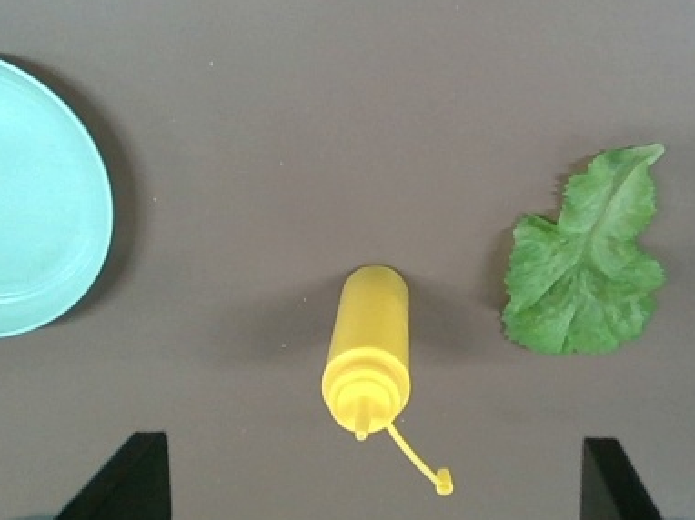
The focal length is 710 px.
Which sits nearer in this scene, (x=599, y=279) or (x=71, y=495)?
(x=599, y=279)

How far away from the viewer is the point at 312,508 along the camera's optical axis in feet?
1.919

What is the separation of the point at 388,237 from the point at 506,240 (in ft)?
0.276

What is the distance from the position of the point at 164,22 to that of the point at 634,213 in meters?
0.336

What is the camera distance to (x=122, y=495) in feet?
0.449

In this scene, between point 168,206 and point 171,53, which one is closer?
point 171,53

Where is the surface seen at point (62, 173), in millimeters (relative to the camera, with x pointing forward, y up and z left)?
(494, 59, 190)

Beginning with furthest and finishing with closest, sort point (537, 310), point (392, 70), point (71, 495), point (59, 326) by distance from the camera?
point (71, 495) → point (59, 326) → point (537, 310) → point (392, 70)

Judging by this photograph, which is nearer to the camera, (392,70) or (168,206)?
(392,70)

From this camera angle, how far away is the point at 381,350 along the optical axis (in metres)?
0.384

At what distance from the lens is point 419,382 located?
0.539 meters

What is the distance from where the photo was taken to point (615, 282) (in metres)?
0.484

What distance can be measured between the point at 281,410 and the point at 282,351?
4.9 cm

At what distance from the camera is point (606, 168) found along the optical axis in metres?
0.460

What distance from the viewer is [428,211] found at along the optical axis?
0.491m

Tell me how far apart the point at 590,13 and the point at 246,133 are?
243mm

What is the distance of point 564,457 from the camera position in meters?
0.554

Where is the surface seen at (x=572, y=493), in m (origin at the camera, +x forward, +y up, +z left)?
(0.565, -0.188, -0.181)

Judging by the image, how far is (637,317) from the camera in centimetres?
49.6

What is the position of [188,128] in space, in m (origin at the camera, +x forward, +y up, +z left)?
(0.484, 0.090, 0.106)

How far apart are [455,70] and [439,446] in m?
0.290

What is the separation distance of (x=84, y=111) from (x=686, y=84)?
0.407 meters

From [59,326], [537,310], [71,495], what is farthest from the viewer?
[71,495]
